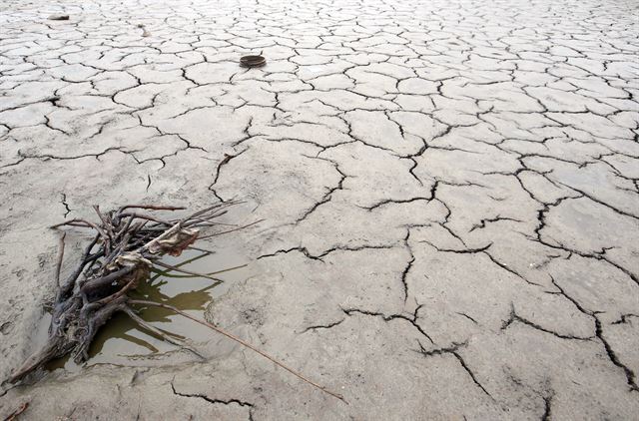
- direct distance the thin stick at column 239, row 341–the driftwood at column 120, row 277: 0.64 m
